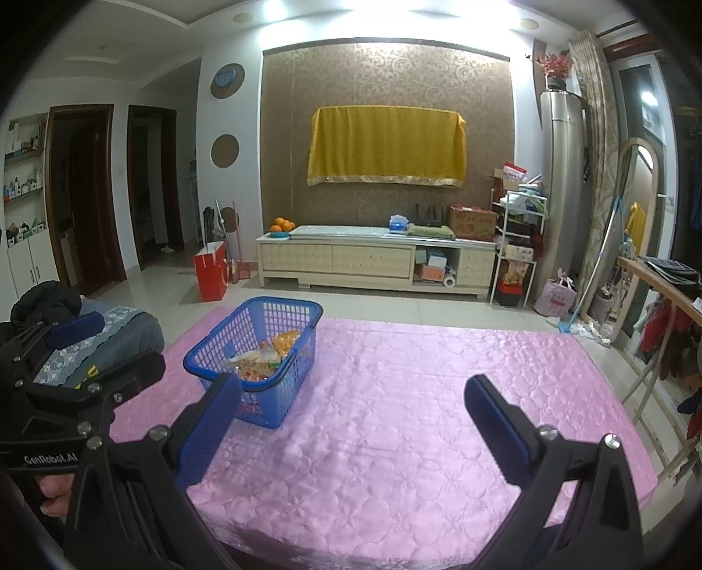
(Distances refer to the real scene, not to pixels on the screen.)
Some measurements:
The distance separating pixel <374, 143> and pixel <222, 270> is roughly 1.45 m.
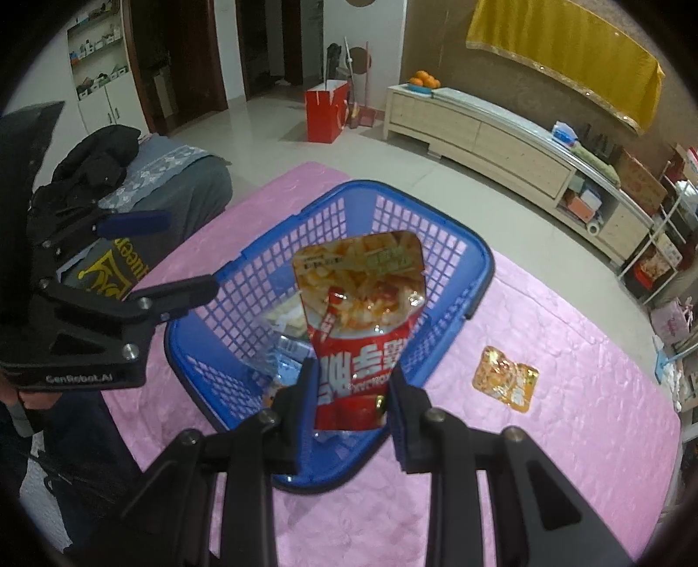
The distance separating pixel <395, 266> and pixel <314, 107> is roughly 1.57 m.
